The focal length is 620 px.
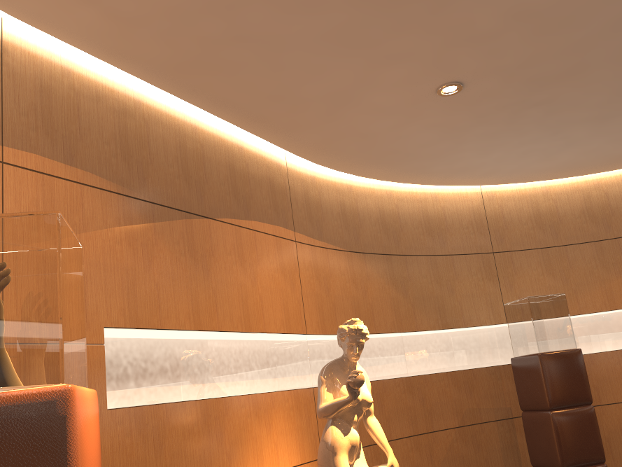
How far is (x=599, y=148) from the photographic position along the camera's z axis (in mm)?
5833

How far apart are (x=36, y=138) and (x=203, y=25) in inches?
39.9

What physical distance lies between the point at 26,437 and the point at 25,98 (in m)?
2.00

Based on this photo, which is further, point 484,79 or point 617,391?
point 617,391

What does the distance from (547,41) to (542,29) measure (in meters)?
0.16

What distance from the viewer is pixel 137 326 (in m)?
3.34

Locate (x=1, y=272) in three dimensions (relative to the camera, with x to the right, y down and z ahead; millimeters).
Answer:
(-865, 108, 1755)

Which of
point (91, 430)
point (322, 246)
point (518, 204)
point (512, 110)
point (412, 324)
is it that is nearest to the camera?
point (91, 430)

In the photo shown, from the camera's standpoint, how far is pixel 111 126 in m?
3.54

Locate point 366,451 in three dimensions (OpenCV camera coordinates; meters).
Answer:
(0.46, 1.79, 5.04)

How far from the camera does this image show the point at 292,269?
4838 mm

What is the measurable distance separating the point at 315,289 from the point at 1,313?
136 inches

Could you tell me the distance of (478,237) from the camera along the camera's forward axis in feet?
21.2

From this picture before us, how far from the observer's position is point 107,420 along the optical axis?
9.95 ft

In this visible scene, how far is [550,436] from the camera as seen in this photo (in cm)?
519

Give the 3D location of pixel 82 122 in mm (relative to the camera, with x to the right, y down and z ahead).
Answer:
(-1222, -594, 3358)

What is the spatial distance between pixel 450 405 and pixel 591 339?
173 centimetres

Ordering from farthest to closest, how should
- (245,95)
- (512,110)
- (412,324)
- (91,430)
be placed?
(412,324), (512,110), (245,95), (91,430)

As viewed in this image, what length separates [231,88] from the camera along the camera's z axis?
3.92 meters

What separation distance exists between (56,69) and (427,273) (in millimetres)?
3957

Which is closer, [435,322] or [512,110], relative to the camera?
[512,110]

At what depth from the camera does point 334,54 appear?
3.68m

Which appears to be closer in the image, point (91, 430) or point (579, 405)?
point (91, 430)
